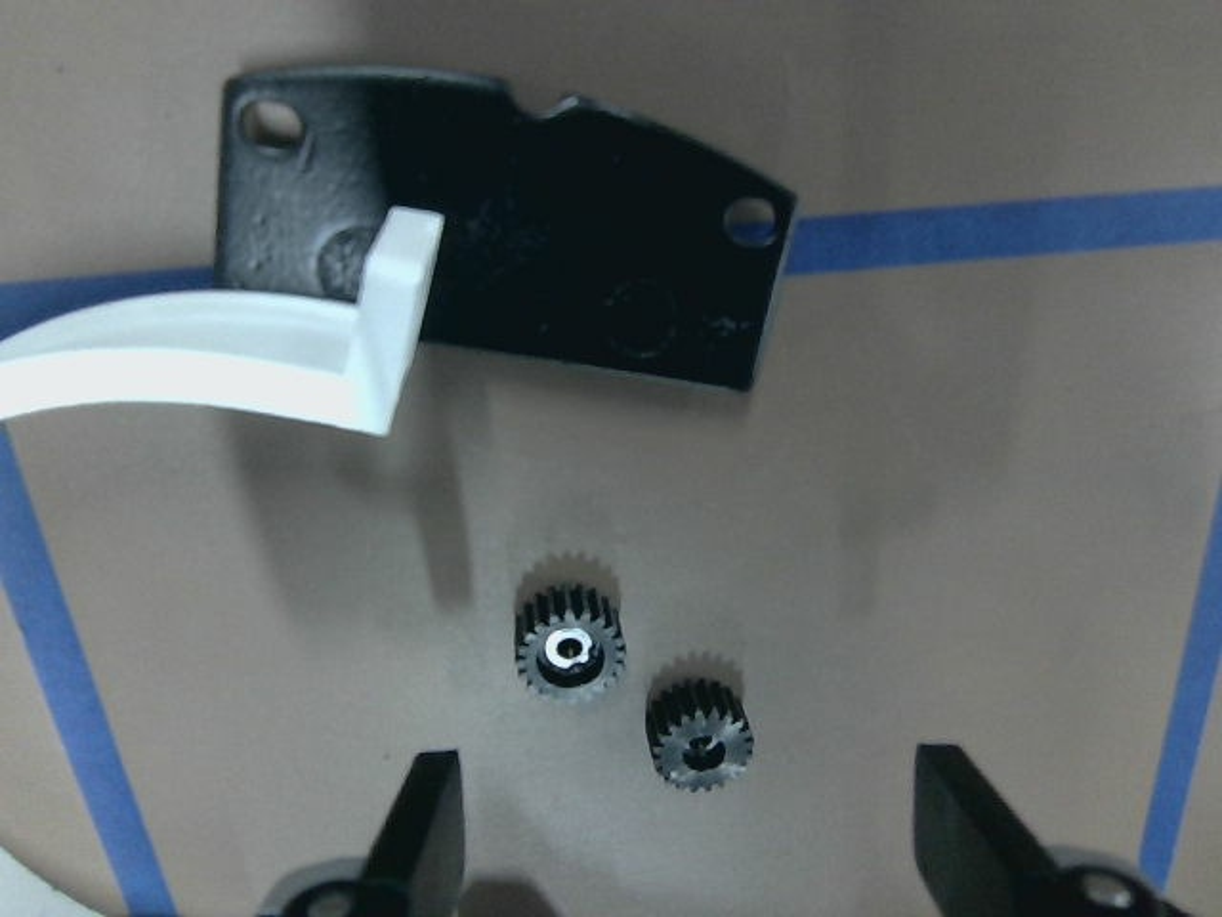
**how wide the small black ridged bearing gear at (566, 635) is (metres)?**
about 0.02 metres

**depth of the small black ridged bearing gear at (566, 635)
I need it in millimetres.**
about 187 millimetres

